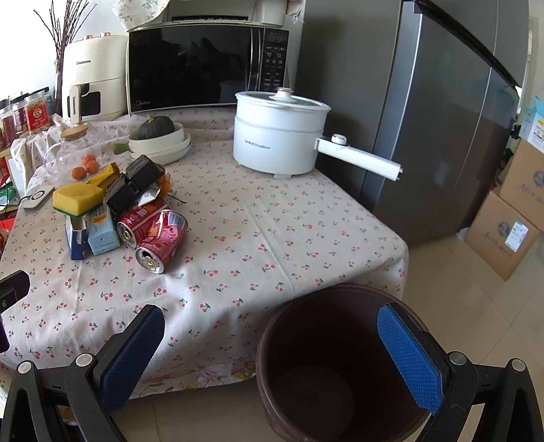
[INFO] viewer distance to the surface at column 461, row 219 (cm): 103.3
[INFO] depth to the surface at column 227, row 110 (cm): 69.5
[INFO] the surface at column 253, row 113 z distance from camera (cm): 50.0
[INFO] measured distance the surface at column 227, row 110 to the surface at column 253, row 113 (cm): 24.9
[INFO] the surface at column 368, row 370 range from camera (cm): 40.3
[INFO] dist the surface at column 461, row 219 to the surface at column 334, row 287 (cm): 119.1
